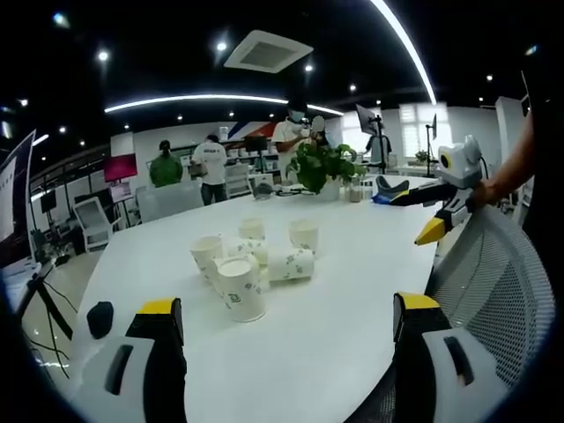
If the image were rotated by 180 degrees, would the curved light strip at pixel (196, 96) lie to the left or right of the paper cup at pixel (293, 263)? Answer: right
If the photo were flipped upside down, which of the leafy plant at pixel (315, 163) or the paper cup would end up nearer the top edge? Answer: the paper cup
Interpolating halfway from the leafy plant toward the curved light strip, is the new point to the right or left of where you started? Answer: left
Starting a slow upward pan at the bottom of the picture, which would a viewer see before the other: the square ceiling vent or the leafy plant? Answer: the leafy plant
